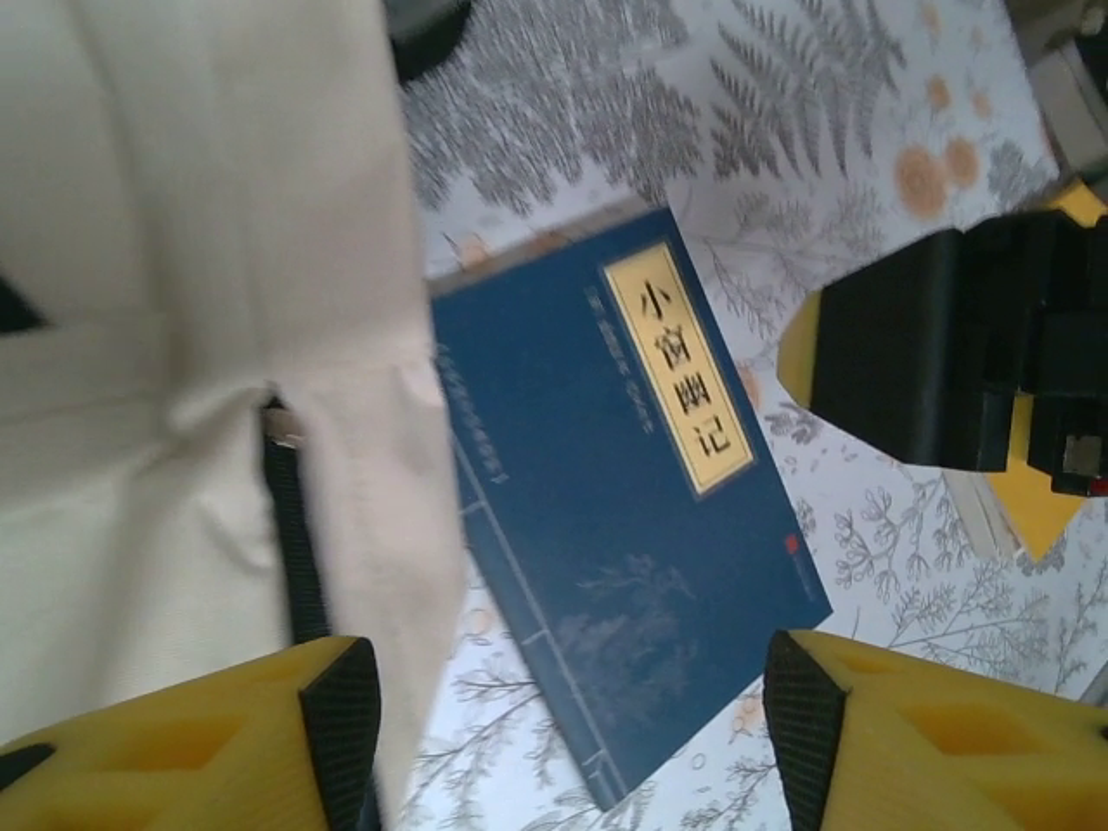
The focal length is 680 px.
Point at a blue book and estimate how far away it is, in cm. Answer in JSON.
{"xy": [624, 520], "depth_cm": 24.2}
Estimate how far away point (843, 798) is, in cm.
7.1
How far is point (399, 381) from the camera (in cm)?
19.3
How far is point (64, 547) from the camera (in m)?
0.15
